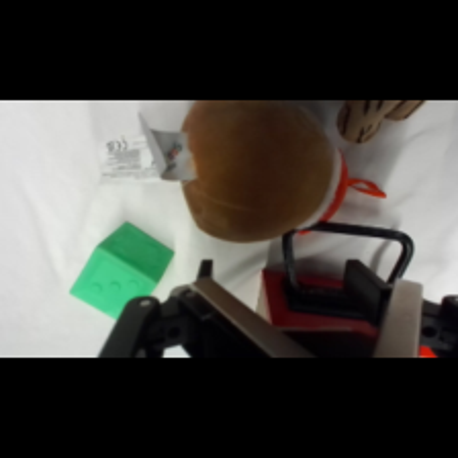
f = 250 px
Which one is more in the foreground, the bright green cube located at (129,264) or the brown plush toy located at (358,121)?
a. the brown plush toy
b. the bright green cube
a
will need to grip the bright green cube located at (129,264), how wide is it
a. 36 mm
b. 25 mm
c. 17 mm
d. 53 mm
d
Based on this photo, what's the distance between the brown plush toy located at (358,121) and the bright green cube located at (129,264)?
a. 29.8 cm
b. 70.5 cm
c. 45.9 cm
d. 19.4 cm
d
